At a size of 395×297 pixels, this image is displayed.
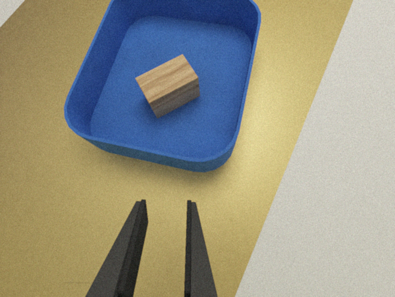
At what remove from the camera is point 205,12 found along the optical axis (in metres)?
0.268

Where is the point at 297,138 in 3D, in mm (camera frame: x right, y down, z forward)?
(104, -11, 231)

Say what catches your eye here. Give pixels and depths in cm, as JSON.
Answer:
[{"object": "block", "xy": [169, 85], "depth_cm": 21.5}, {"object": "tray", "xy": [149, 45], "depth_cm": 27.5}]

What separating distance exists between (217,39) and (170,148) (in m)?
0.148

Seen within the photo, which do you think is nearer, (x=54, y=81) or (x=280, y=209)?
(x=280, y=209)

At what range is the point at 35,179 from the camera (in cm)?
23.5

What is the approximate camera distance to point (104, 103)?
254 millimetres

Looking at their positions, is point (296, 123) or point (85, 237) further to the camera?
point (296, 123)

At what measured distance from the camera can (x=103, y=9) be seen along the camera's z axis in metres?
0.302

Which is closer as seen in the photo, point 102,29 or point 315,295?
point 315,295

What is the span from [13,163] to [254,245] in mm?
267

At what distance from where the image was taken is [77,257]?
0.209 metres

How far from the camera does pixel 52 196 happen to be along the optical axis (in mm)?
229

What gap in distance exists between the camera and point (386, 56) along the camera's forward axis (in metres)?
0.254

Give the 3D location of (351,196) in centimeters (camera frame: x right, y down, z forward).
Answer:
(14.7, 4.6, 21.1)

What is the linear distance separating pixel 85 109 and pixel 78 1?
0.603ft

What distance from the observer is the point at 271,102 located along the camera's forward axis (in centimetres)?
24.5

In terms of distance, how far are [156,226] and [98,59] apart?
0.613ft
